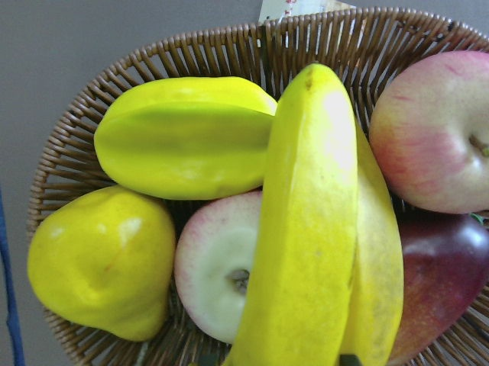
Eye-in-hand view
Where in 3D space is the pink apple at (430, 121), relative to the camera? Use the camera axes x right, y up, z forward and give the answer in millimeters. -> 84, 27, 161
